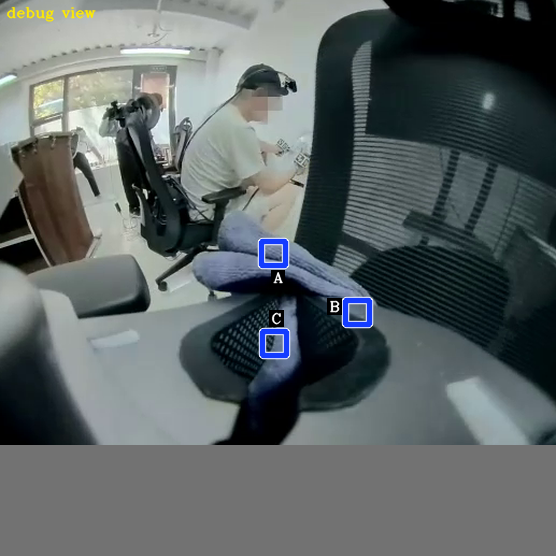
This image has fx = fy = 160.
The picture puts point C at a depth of 7.9 cm.
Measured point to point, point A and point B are 4.4 cm apart.
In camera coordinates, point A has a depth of 7.6 cm.
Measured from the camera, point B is 5.7 cm away.
